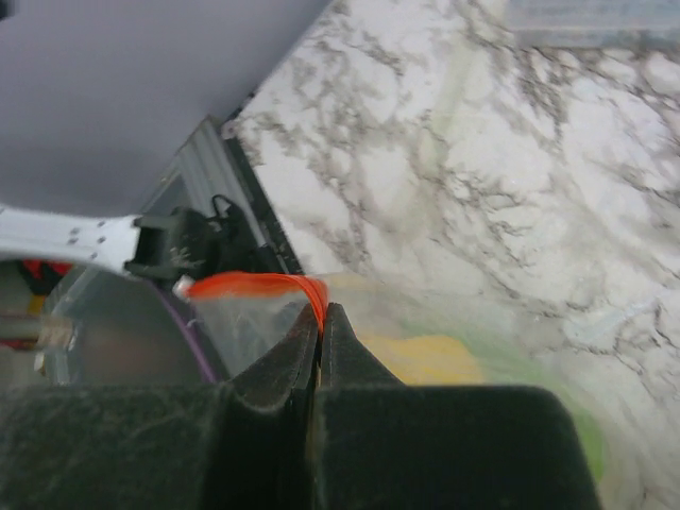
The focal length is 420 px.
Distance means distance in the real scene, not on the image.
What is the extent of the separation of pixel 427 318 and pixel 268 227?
0.254m

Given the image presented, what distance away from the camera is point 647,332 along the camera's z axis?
29.3cm

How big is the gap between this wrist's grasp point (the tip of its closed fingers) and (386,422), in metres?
0.118

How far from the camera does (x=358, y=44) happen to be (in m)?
0.519

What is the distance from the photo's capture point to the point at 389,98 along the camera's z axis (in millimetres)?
472

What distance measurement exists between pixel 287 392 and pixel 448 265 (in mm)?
336

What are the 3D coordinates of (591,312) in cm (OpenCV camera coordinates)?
(19.0, 4.3, 31.6)

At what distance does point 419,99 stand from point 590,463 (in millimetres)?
365

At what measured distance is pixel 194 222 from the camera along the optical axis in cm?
43.7

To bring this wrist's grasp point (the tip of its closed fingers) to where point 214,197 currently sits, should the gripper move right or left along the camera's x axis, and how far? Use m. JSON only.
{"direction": "left", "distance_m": 0.178}

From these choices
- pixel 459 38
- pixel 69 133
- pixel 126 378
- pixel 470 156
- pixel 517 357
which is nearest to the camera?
pixel 517 357

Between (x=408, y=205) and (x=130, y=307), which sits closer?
(x=408, y=205)

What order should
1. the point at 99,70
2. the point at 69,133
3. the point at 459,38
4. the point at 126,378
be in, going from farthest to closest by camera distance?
the point at 126,378
the point at 69,133
the point at 99,70
the point at 459,38

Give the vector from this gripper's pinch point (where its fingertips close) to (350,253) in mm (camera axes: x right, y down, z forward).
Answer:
(14, -24, 309)

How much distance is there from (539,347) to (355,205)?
0.236m

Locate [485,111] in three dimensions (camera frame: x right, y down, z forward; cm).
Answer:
(13.8, -14.2, 40.2)

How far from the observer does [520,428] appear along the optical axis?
0.032m

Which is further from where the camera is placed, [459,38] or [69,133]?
[69,133]

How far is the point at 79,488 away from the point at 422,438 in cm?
2.5

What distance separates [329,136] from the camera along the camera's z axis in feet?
1.681

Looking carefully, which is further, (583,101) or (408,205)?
(408,205)

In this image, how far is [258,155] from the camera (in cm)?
58.2

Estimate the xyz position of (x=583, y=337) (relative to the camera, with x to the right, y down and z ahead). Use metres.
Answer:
(0.184, 0.061, 0.315)

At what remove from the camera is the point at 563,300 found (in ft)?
1.078

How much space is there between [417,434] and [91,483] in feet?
0.078

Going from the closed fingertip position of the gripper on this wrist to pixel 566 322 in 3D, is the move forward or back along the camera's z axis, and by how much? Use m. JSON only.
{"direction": "forward", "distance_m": 0.175}

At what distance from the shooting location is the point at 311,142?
528 millimetres
